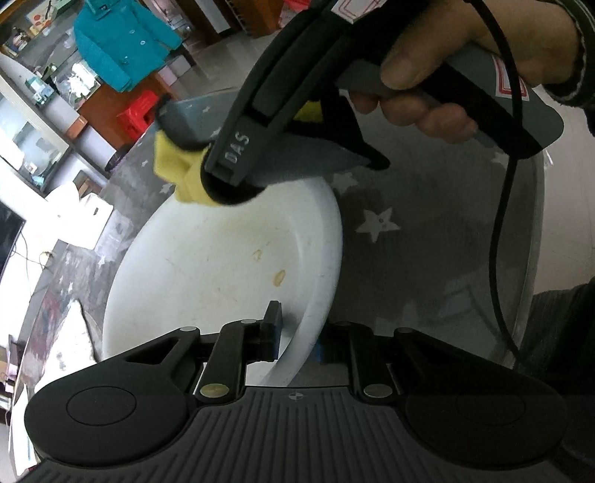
Estimate how far from the lens pixel (367, 248) is. [centimeters] 17.5
Tell which is farther away: pixel (150, 150) or pixel (350, 229). pixel (150, 150)
What's the distance between pixel (174, 230) and pixel (145, 194) in centimeters? 17.7
Please report how much more distance separates the camera from pixel (110, 138) than from pixel (174, 230). [centimeters] 147.0
In terms of distance to the camera, which is greater: pixel (145, 194) or pixel (111, 326)? pixel (145, 194)
Checking: how far is pixel (111, 326) from pixel (367, 248) in centimeters? 21.1
